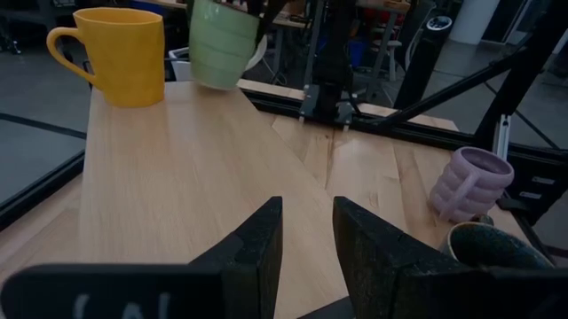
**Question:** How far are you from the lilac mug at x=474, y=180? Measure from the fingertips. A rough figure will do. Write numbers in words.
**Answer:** forty centimetres

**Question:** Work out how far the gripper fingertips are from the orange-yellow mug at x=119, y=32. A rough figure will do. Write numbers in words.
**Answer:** thirty centimetres

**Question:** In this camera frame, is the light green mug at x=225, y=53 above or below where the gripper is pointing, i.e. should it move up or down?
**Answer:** up

